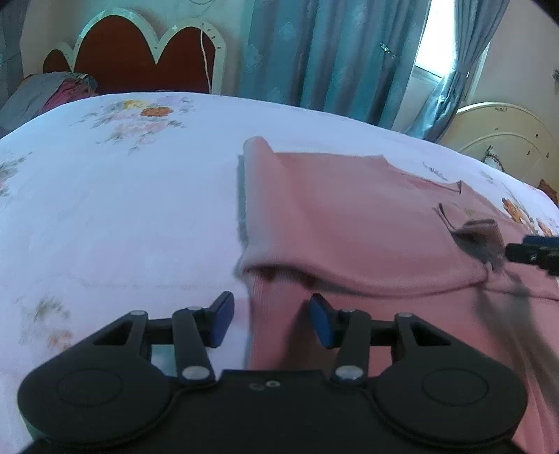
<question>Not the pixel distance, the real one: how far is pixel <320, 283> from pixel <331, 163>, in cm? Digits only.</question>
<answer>18.0</answer>
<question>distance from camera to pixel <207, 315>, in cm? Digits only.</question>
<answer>10.6</answer>
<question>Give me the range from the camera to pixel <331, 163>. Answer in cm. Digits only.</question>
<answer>29.6</answer>
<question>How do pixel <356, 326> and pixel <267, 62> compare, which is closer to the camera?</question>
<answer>pixel <356, 326></answer>
